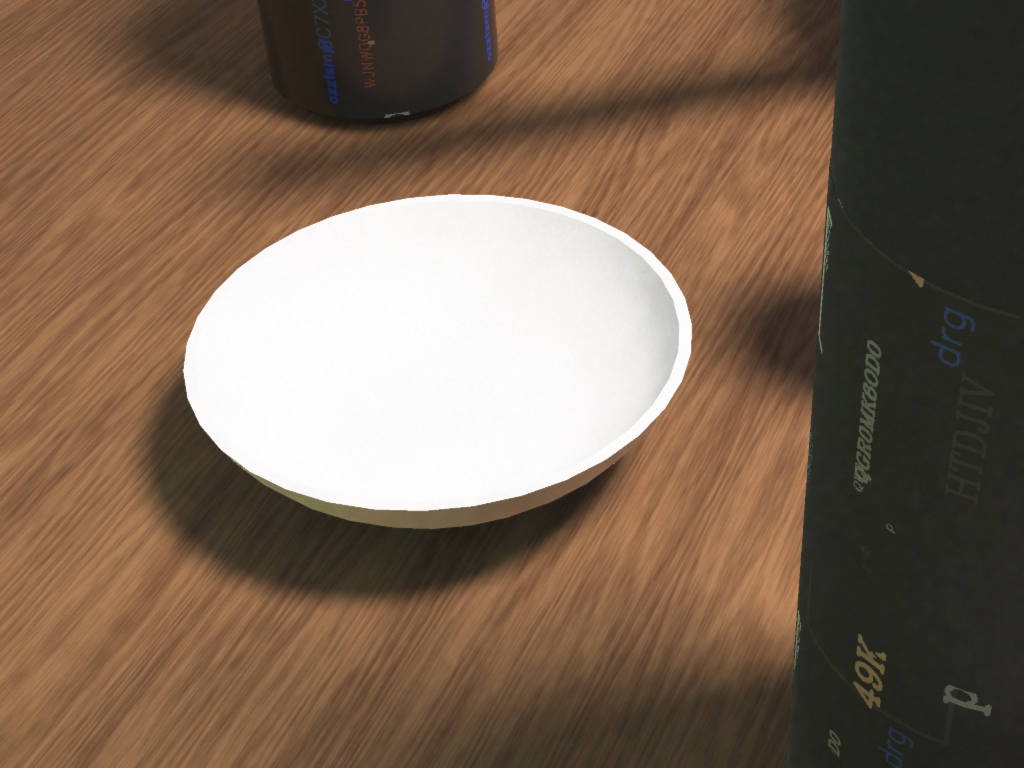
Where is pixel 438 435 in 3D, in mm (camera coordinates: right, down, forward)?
(-19, 13, 429)

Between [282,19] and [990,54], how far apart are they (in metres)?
0.37

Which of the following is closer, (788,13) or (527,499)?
(527,499)

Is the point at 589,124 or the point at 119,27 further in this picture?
the point at 119,27

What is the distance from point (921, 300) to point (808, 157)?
0.31m

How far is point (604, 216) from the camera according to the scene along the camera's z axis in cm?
50.9

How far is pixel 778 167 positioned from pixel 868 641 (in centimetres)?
27.3

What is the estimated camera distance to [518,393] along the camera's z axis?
1.445ft

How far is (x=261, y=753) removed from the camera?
0.36m

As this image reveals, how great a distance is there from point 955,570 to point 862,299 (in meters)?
0.04

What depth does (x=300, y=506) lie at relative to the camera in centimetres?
41.8

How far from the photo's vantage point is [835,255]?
247 mm

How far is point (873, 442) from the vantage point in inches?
9.89

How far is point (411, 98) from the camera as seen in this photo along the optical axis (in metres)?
0.55

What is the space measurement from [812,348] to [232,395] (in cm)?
15.6

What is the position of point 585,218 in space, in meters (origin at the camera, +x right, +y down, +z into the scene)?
(0.020, -0.045, 0.453)

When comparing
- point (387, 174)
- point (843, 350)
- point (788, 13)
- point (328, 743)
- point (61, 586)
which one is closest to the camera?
point (843, 350)

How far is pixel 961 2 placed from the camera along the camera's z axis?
20.2cm

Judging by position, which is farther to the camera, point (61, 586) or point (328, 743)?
point (61, 586)

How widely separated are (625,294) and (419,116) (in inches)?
5.74

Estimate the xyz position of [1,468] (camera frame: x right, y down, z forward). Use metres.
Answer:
(-0.133, 0.022, 0.436)

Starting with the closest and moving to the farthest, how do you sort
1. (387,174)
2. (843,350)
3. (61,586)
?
1. (843,350)
2. (61,586)
3. (387,174)

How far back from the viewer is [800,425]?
430mm
